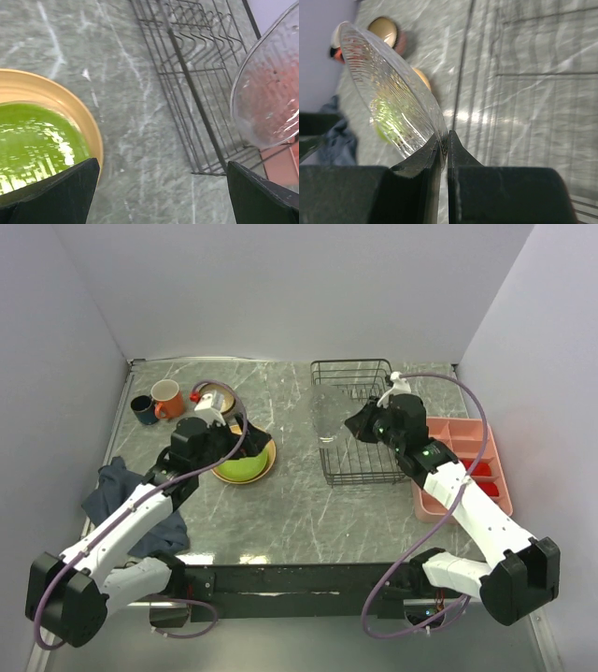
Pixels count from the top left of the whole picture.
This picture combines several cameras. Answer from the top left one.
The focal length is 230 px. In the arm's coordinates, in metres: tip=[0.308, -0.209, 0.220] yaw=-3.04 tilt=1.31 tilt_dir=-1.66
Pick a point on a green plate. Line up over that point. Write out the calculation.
Green plate: pixel (28, 142)
Where the gripper would land: (80, 194)
Offset right in the picture ~ -0.074 m
Offset up in the picture ~ 0.049 m
Picture right, in the arm's axes = (cos(yaw), sin(yaw)) = (cos(-3.04), sin(-3.04)) = (-0.995, -0.101)
Picture up, in the arm's axes = (-sin(yaw), cos(yaw)) = (0.101, -0.995)
Move = offset right * picture right + offset up * picture up = -0.074 * (-0.995, -0.101) + 0.049 * (0.101, -0.995) = (0.079, -0.041) m
Target = tip + move = (0.308, -0.209) + (0.079, -0.041) = (0.387, -0.250) m
Distance to move = sqrt(0.079**2 + (-0.041)**2) = 0.089 m
Already lined up (within 0.02 m)? 0.089 >= 0.02, so no
